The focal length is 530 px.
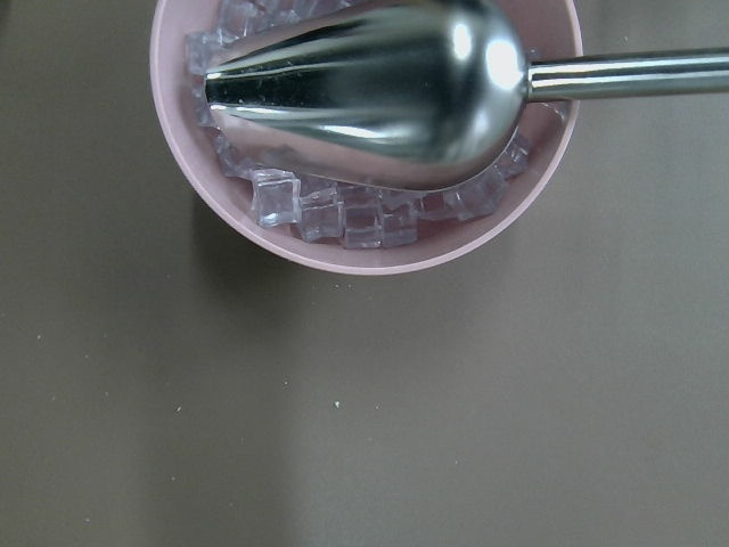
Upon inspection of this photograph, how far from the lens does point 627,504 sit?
340 millimetres

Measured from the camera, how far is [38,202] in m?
0.330

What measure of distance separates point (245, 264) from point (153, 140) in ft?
0.322

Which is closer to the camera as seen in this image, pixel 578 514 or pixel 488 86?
pixel 488 86

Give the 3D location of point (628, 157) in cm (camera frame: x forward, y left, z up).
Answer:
(34.7, -17.3, 7.5)

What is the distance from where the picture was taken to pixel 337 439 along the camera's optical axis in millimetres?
334

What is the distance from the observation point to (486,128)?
234mm

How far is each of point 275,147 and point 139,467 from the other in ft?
0.717

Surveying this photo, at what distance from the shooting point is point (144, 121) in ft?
1.098

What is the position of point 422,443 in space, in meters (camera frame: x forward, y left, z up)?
(0.336, -0.036, -0.110)

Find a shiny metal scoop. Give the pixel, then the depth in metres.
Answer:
(365, 92), 0.236 metres

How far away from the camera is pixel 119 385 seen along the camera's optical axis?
329mm

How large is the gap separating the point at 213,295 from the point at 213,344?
0.101ft

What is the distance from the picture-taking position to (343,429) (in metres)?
0.334

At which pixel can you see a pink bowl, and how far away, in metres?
(376, 260), 0.259 metres

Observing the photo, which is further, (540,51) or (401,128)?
(540,51)

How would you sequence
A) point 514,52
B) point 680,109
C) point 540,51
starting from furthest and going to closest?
1. point 680,109
2. point 540,51
3. point 514,52

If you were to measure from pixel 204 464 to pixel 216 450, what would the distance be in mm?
11

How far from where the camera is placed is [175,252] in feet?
1.093
